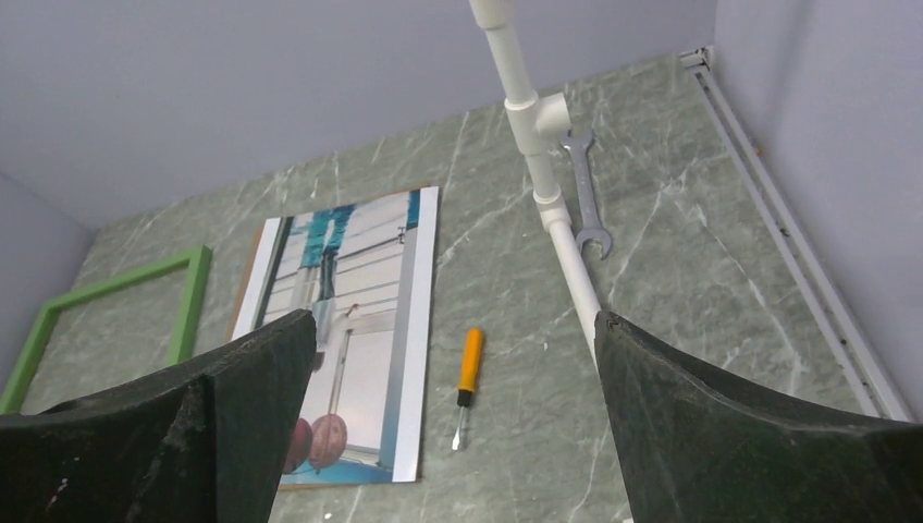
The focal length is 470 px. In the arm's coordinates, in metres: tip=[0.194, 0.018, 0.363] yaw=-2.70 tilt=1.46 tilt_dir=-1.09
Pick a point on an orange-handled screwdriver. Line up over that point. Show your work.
Orange-handled screwdriver: at (476, 337)
Going straight down, the gripper lands at: (588, 484)
Gap right in the picture ≈ -0.104 m
Gap up in the picture ≈ 0.155 m
Picture right, in the arm's axes = (cos(yaw), sin(yaw)) = (cos(-2.70), sin(-2.70)) = (-0.904, -0.427)
Picture up, in the arm's axes = (-sin(yaw), cos(yaw)) = (0.427, -0.904)
Move = gap right * picture right + gap up * picture up = -0.104 * (-0.904, -0.427) + 0.155 * (0.427, -0.904) = (0.160, -0.096) m
New position = tip + move = (0.194, 0.018) + (0.160, -0.096) = (0.354, -0.078) m
Length of the move = sqrt(0.160^2 + (-0.096)^2) = 0.187 m
Lined up already (within 0.02 m)? 0.187 >= 0.02, so no
